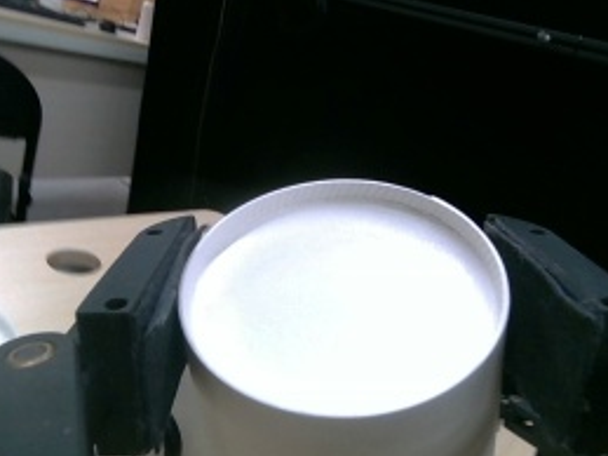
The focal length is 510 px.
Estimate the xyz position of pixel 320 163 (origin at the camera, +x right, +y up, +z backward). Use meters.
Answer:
(0.044, 0.178, -1.399)

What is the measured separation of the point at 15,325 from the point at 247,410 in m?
0.37

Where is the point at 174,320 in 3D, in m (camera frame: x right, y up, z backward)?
(-0.022, -0.015, -0.084)

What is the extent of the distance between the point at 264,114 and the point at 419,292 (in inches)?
57.36

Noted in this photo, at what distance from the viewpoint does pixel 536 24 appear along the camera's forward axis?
3.451ft

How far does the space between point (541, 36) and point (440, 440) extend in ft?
3.77

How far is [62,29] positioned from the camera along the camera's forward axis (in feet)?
4.75

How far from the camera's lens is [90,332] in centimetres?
7.0

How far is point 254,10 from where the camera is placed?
57.80 inches

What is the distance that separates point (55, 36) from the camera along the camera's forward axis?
56.76 inches

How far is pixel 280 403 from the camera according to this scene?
0.07 m

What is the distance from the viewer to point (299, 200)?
0.11 meters

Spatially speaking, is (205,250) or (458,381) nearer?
(458,381)

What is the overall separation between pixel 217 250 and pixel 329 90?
4.345 feet

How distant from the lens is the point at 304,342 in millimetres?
83

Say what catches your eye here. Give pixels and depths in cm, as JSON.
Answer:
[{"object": "cup", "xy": [346, 433], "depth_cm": 7.0}]

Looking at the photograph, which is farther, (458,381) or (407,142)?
(407,142)

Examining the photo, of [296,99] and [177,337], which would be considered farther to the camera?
[296,99]
